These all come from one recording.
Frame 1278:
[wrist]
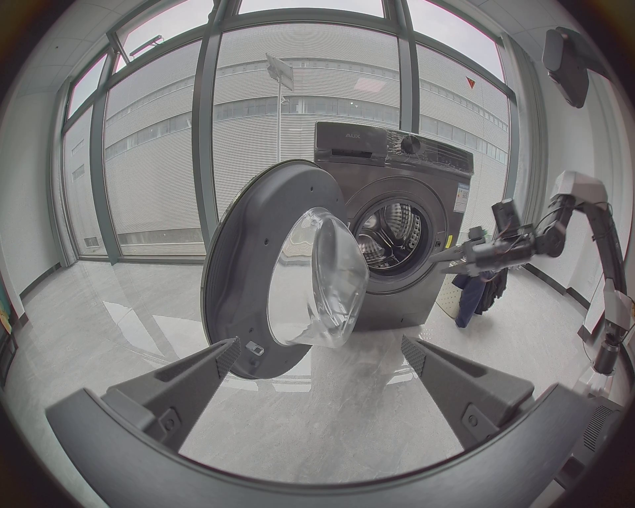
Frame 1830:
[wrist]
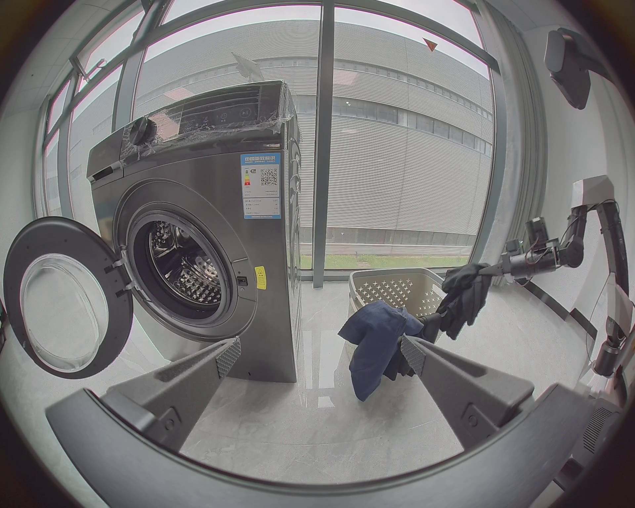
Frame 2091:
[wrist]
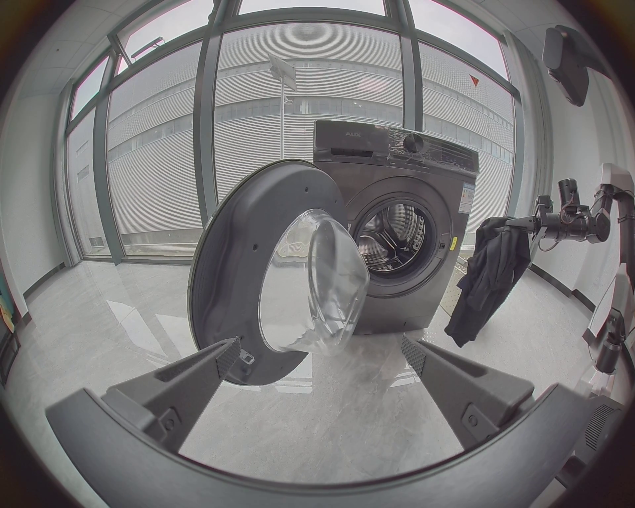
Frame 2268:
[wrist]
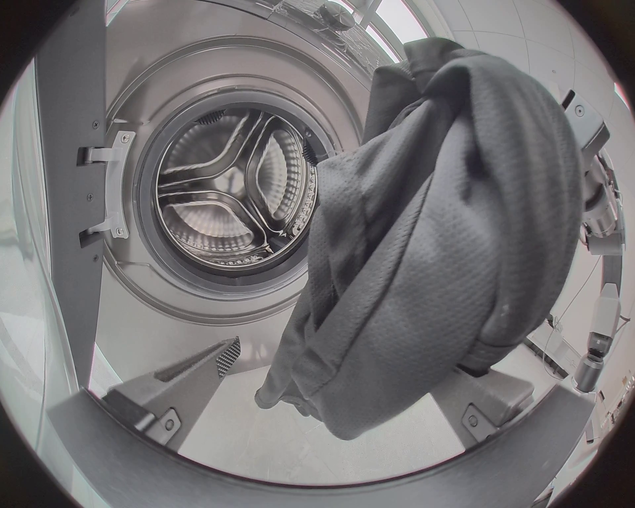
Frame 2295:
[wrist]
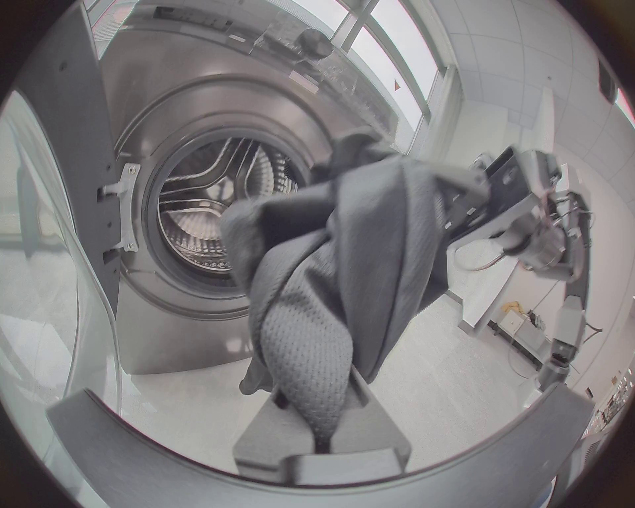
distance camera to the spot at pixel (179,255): 29.6 cm
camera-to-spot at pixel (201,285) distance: 29.5 cm
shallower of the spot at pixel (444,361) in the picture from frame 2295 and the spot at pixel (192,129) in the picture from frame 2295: the spot at pixel (192,129) in the picture from frame 2295
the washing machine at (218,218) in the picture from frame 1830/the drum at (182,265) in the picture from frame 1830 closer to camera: the washing machine
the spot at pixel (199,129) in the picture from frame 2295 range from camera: 17.3 cm
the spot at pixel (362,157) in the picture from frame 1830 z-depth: 95.1 cm
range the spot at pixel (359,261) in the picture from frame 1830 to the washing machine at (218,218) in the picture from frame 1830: 108.9 cm
